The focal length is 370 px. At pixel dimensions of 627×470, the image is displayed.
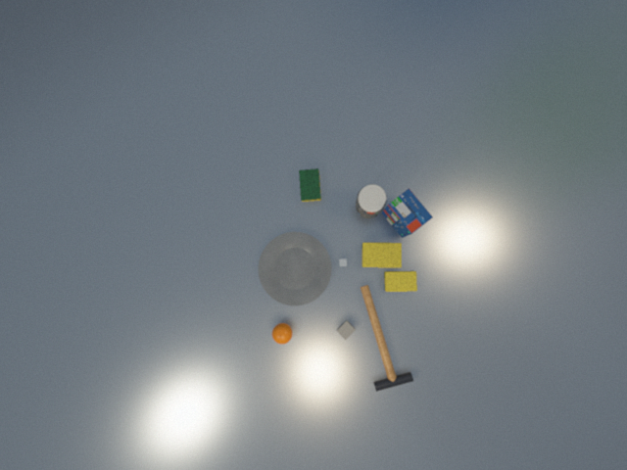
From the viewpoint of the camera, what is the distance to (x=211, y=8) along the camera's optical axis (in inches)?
46.88

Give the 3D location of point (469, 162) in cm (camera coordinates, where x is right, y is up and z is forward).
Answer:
(46.5, 21.7, 108.8)

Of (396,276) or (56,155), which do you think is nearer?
(396,276)

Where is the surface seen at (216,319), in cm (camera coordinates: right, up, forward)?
(-29.6, -25.7, 111.1)

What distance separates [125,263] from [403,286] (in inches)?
33.52

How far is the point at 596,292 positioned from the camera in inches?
40.68

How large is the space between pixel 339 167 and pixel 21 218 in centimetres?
104.0

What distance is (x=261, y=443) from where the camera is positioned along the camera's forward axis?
107.2 centimetres

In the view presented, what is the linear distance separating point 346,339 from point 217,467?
539 millimetres

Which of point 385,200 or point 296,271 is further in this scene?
point 296,271

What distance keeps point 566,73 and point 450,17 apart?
1.264 ft

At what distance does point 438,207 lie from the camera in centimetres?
108.5

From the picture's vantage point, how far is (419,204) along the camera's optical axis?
934mm

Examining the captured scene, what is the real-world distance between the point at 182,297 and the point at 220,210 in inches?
11.50

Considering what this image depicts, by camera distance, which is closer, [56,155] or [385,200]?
[385,200]

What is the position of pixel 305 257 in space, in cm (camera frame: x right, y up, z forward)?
(-2.5, -6.6, 110.0)

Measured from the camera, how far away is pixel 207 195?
1.143 meters

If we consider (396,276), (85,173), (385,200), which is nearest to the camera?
(385,200)

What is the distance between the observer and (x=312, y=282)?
1092mm

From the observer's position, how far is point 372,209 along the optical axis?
0.969 metres

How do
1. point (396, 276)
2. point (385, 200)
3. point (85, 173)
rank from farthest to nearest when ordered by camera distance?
1. point (85, 173)
2. point (396, 276)
3. point (385, 200)

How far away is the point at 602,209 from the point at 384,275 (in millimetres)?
649

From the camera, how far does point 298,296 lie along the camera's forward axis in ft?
3.564
